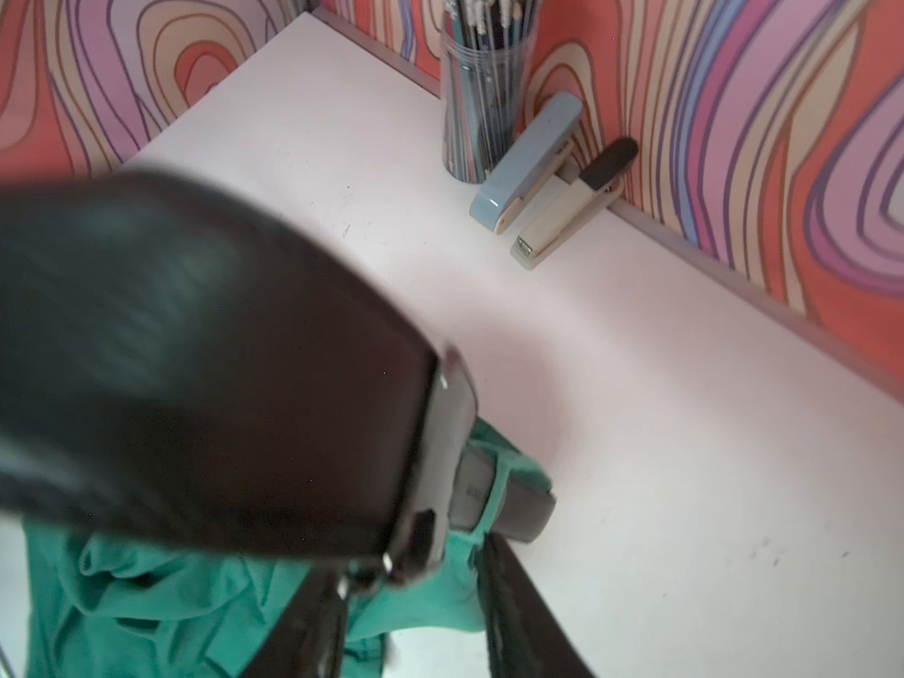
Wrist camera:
Should the gripper translate right or left in the image frame to increase separation from the blue stapler at pixel (540, 149)?
[A] right
[B] left
Answer: B
Along the camera's axes, how far is it from the blue stapler at pixel (540, 149) to the pencil cup at pixel (484, 76) in each of left/right, up/down and forward/back?
[A] left by 7.0 centimetres, up by 3.4 centimetres, back by 5.9 centimetres
[B] right by 7.0 centimetres, up by 3.4 centimetres, back by 5.9 centimetres
[C] left by 7.0 centimetres, down by 3.4 centimetres, back by 5.9 centimetres
[D] right by 7.0 centimetres, down by 3.4 centimetres, back by 5.9 centimetres
Answer: A
